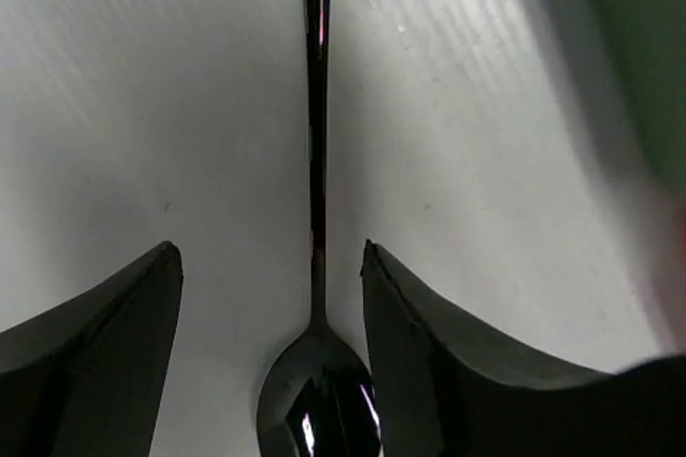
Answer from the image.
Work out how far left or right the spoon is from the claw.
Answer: right by 1.4 centimeters
